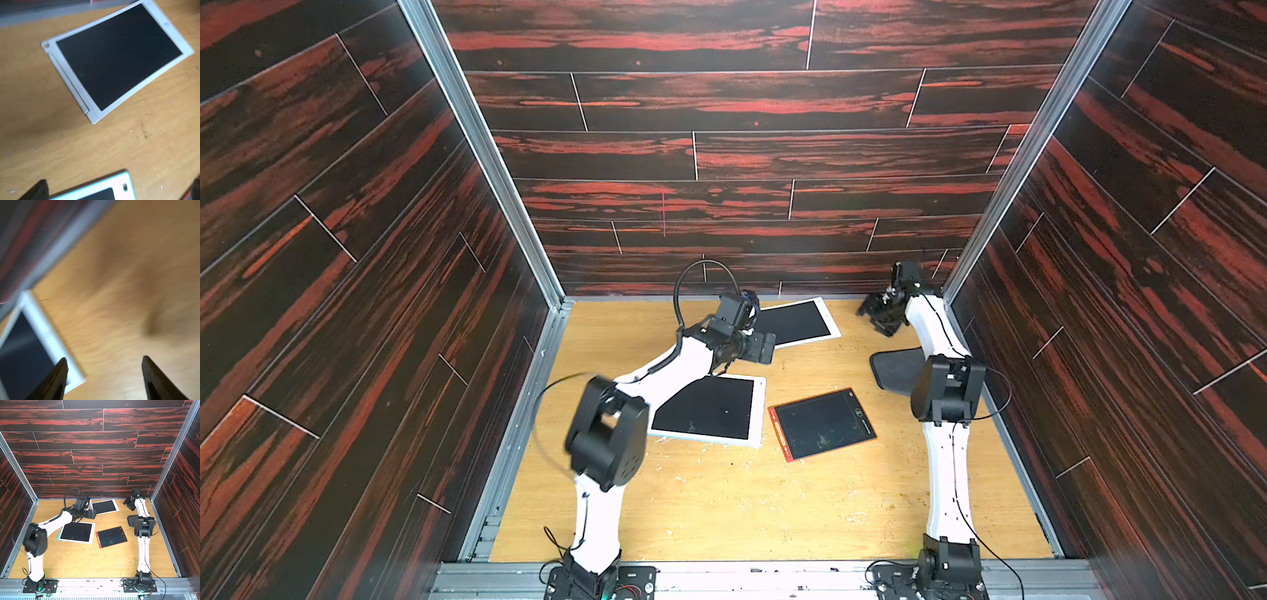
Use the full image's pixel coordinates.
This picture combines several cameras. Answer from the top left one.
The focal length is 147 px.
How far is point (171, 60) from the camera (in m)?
0.292
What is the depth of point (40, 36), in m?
0.254
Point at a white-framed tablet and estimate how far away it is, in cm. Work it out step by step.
Position in the image: (117, 54)
Endpoints: (95, 21), (143, 87)
Size in pixels = sqrt((143 - 95)^2 + (87 - 21)^2) = 82 px
Actual size: about 15.3 cm
Distance from the camera = focal length * actual size / size in pixels = 147 * 15.3 / 82 = 27.4 cm
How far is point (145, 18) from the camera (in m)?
0.313
